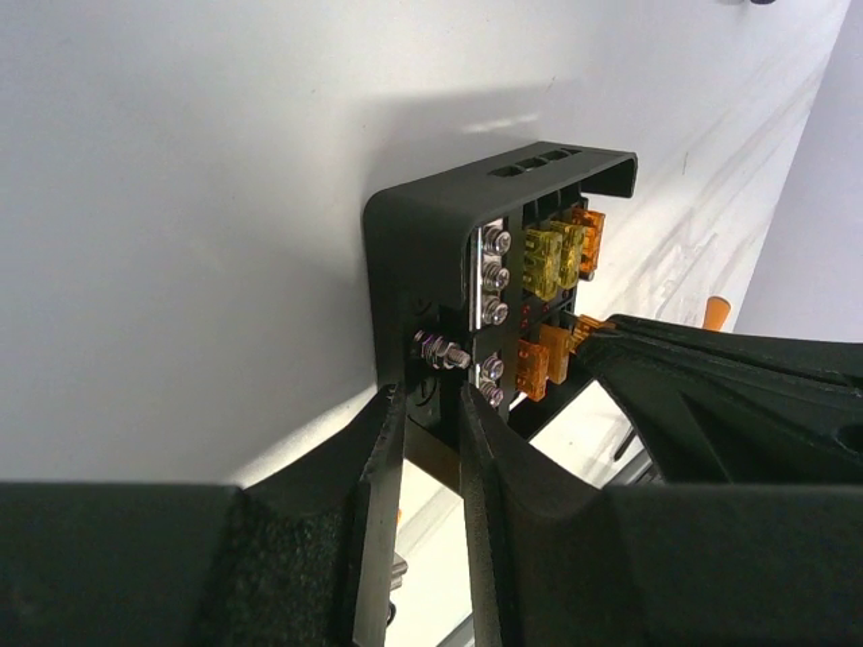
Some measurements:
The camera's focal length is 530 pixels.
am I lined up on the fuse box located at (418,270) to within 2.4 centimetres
Nope

